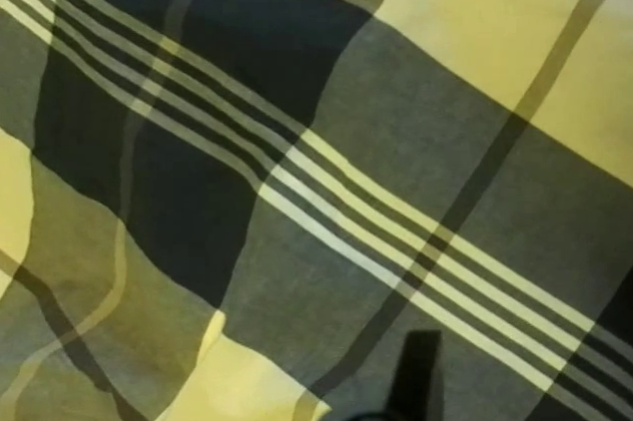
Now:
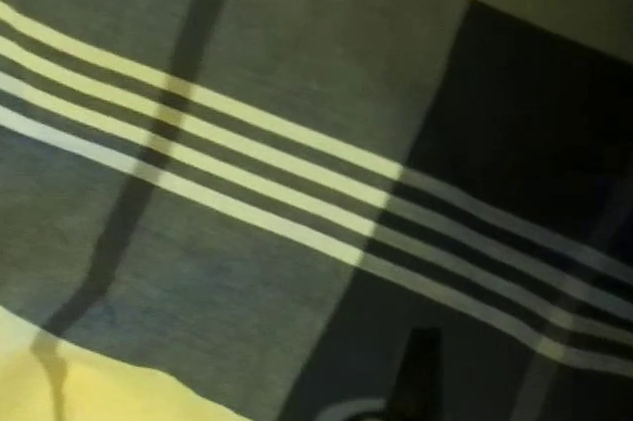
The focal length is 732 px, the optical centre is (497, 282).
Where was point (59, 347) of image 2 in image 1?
[317, 406]
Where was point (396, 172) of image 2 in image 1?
[589, 326]
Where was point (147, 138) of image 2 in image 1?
[411, 265]
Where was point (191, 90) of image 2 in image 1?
[451, 237]
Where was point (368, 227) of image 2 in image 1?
[560, 364]
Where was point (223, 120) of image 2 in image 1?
[468, 263]
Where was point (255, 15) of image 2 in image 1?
[511, 195]
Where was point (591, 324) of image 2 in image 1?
out of view
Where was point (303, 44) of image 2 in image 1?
[540, 221]
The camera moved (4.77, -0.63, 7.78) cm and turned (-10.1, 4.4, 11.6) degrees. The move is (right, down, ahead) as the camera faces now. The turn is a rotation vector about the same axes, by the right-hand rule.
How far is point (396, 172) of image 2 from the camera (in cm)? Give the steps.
Match in image 1: (589, 326)
Lens distortion: small
Corrected for the turn = (589, 326) rotated by (10.1, -4.4, -11.6) degrees = (527, 184)
Parallax in x = 527 - 396 = 131 px
Pixels from centre = 527 - 497 = 30 px
Depth = (focal length · move right - pixels from centre · move ahead) / parallax = (732 · 4.77 - 30 · 7.78) / 131 = (3491.64 - 233.4) / 131 = 3258.24 / 131 = 24.9 cm
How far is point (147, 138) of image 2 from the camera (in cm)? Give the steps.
Match in image 1: (411, 265)
Lens distortion: small
Corrected for the turn = (411, 265) rotated by (10.1, -4.4, -11.6) degrees = (337, 158)
Parallax in x = 337 - 147 = 190 px
Pixels from centre = 337 - 497 = -160 px
Depth = (focal length · move right - pixels from centre · move ahead) / parallax = (732 · 4.77 - (-160) · 7.78) / 190 = (3491.64 - (-1244.8)) / 190 = 4736.44 / 190 = 24.9 cm
